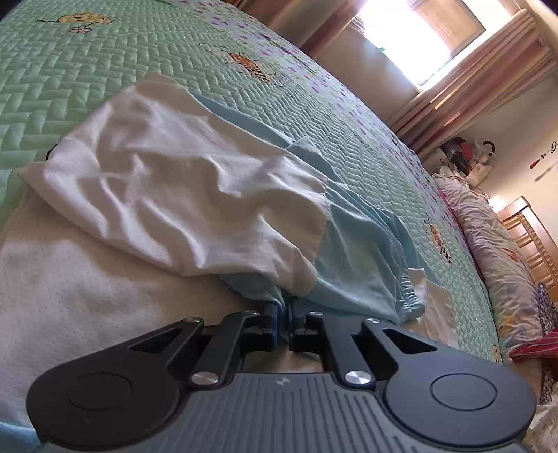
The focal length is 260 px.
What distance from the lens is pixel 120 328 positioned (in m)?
0.092

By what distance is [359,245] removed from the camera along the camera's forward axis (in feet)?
0.746

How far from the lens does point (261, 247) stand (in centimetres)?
14.9

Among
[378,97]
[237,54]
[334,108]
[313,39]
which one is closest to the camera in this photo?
[237,54]

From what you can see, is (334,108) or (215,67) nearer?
(215,67)

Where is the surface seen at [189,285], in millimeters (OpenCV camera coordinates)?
(-49, 23, 128)

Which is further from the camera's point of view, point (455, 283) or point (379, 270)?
point (455, 283)

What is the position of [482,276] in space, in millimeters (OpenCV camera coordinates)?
(826, 143, 843)

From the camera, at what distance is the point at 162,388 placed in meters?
0.053

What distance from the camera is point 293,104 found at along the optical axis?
15.90 inches

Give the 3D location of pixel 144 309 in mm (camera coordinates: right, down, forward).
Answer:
(-64, 31, 105)

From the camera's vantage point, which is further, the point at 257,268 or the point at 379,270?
the point at 379,270

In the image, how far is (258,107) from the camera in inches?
11.85

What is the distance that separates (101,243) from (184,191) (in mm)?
65

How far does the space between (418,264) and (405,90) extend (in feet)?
6.943

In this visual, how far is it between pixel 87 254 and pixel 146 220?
0.039m

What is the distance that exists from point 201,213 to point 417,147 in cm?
229.5

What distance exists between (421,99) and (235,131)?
2191 millimetres

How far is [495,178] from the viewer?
5.427 feet

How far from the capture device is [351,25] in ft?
4.822

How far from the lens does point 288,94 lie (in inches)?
16.52

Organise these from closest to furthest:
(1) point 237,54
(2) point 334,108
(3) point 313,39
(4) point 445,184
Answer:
(1) point 237,54
(2) point 334,108
(4) point 445,184
(3) point 313,39

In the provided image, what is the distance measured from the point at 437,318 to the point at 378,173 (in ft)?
0.996
